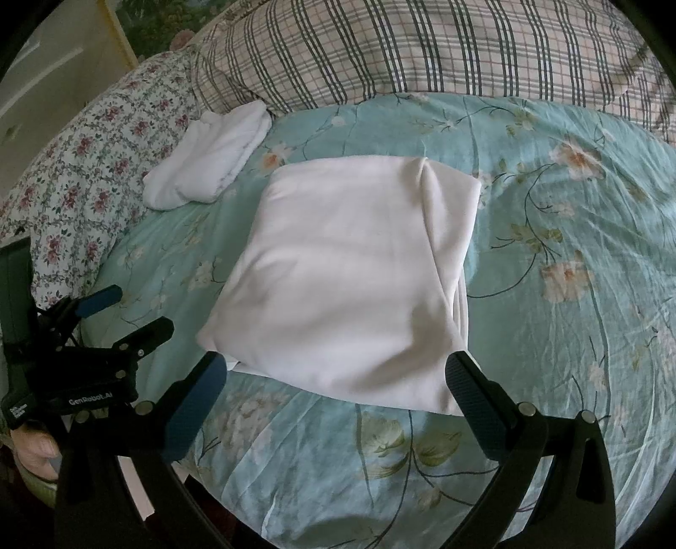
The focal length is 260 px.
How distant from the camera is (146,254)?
47.5cm

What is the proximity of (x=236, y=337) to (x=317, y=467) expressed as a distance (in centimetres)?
12.3

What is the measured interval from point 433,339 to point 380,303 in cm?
5.2

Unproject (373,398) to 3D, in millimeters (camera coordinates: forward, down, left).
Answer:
(170, 85, -27)

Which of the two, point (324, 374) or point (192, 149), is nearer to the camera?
point (324, 374)

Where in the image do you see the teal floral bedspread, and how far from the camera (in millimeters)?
(549, 220), 219 millimeters

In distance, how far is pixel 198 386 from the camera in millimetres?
83

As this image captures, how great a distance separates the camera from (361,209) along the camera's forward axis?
10.41 inches

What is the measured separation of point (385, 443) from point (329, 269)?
0.151 metres

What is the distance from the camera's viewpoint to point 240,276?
9.68 inches

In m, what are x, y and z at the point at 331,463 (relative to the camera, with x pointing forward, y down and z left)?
(0.164, 0.141, 0.003)

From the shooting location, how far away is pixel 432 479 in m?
0.131

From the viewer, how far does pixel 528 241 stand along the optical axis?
0.220 m

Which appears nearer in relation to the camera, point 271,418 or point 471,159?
point 271,418

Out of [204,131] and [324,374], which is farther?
[204,131]

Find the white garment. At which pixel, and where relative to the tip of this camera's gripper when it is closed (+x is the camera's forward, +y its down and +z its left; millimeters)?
(347, 287), offset (83, -29, -9)

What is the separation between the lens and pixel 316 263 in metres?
0.229

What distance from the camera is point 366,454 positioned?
162 millimetres

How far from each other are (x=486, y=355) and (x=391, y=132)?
400 millimetres
